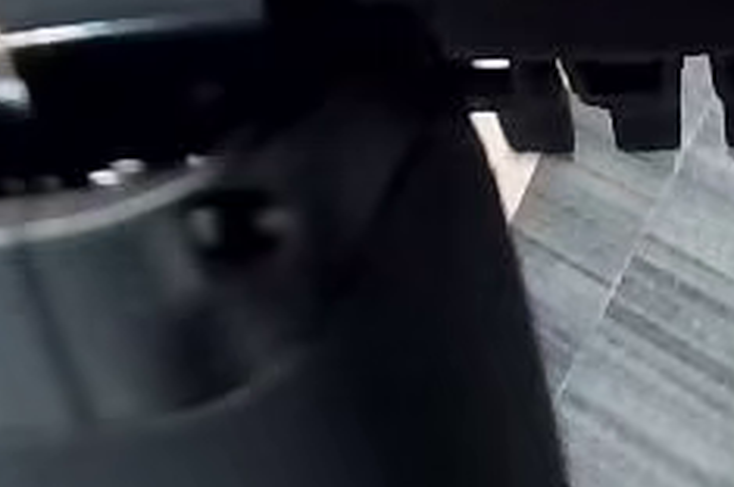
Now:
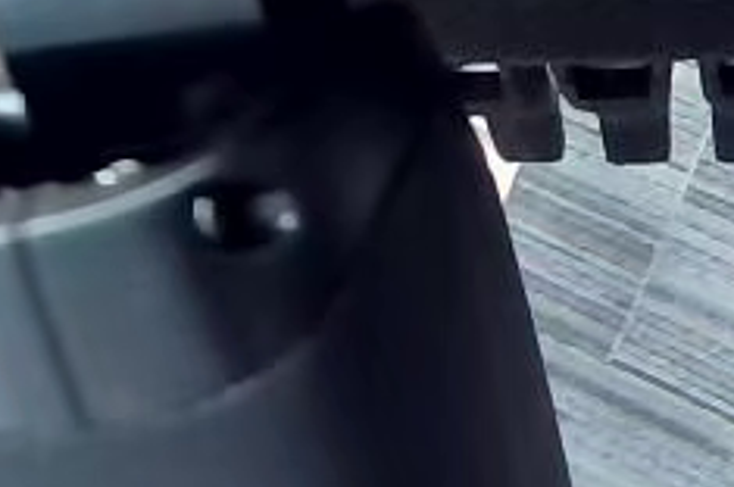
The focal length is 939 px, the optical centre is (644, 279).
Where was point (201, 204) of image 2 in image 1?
on the gripper
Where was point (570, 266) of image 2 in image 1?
hidden
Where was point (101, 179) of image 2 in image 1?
on the gripper
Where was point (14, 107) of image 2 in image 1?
on the gripper
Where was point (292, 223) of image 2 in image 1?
on the gripper
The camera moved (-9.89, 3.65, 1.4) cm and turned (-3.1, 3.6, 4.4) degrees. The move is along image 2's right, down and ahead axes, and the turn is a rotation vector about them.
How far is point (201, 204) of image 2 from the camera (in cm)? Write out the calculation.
Match in image 1: it moves with the camera, so can't triangulate
Depth by eye ≈ 4.6 cm
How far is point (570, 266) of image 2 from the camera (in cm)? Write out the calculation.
Match in image 1: hidden, so can't triangulate
Depth by eye ≈ 64.6 cm
